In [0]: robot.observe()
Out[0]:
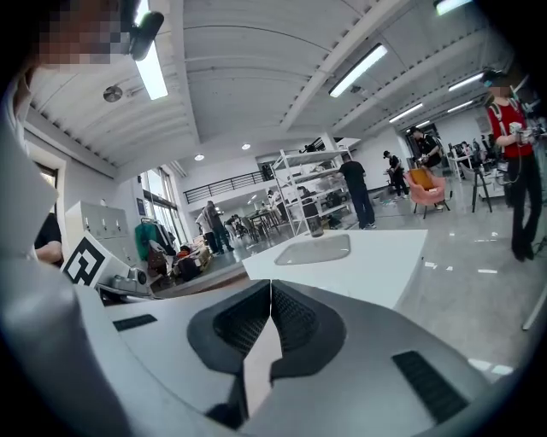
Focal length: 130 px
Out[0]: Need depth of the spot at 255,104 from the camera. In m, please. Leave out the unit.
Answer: 1.88
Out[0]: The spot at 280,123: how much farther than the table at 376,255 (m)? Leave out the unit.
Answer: 2.28
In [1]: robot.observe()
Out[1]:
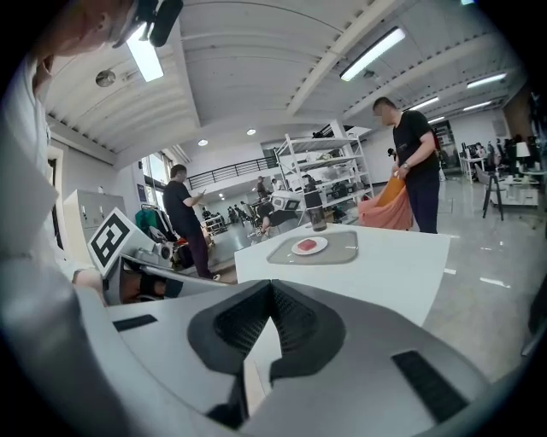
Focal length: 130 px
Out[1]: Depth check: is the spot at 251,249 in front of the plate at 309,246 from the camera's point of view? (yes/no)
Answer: No
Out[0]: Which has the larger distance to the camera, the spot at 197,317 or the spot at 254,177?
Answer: spot at 254,177
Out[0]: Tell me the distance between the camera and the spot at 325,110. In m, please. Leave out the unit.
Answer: 2.43
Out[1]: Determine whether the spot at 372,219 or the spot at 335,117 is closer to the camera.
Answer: spot at 372,219
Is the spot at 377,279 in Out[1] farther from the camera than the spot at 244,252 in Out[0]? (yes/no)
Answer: No
